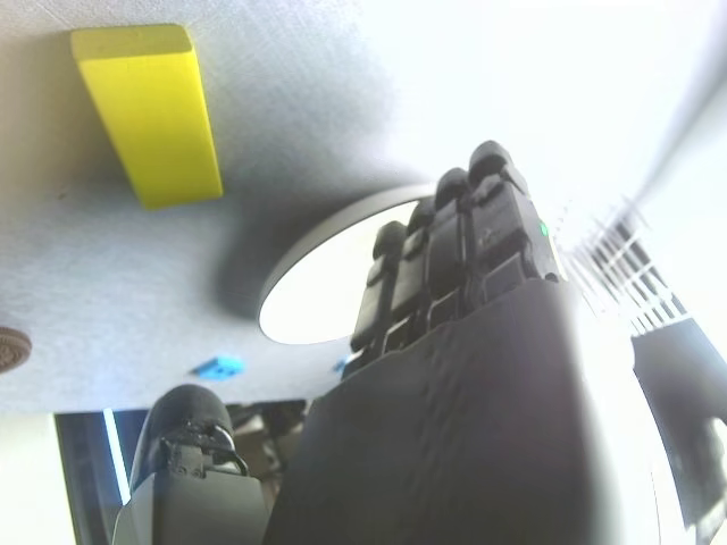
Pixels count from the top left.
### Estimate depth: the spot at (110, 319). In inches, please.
8.4

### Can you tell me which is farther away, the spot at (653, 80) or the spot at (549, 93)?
spot at (653, 80)

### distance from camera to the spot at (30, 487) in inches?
16.5

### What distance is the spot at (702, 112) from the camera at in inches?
14.3

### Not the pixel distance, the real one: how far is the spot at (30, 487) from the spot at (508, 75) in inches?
24.8

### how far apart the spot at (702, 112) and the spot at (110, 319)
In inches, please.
20.9

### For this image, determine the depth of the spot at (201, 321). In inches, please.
10.4

